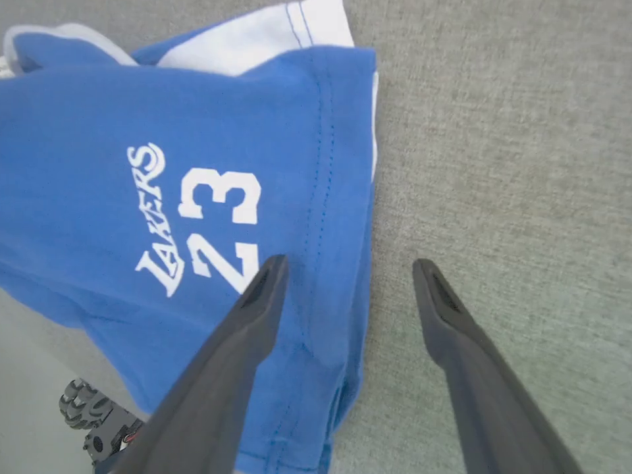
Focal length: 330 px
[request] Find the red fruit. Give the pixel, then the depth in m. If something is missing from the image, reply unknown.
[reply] unknown
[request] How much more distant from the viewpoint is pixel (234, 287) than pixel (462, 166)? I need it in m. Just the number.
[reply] 0.028
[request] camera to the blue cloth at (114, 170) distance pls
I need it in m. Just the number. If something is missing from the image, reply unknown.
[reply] 0.142
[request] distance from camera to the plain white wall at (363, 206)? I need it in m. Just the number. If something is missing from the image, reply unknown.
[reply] unknown
